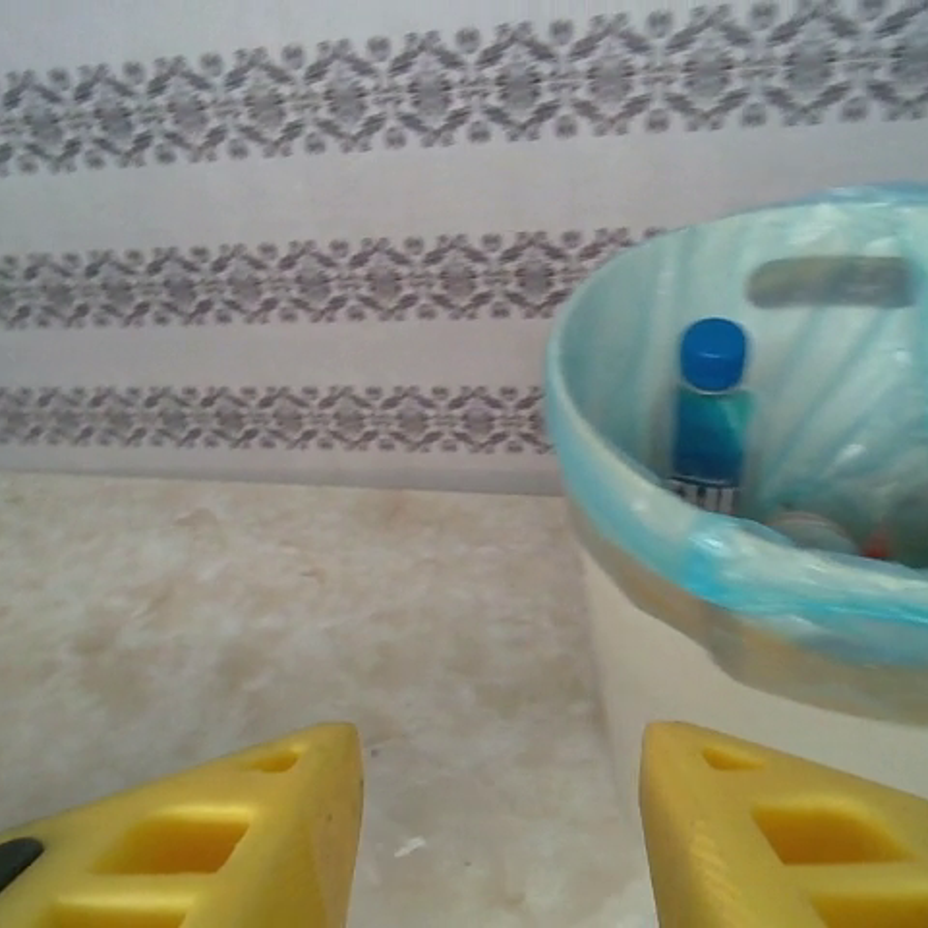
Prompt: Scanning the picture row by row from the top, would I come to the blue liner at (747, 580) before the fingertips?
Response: Yes.

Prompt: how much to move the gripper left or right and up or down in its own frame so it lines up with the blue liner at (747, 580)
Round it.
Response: Right 0.07 m and down 0.05 m.

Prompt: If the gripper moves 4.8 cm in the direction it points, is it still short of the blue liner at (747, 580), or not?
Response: Yes.

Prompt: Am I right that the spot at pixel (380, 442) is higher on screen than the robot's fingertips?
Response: Yes.

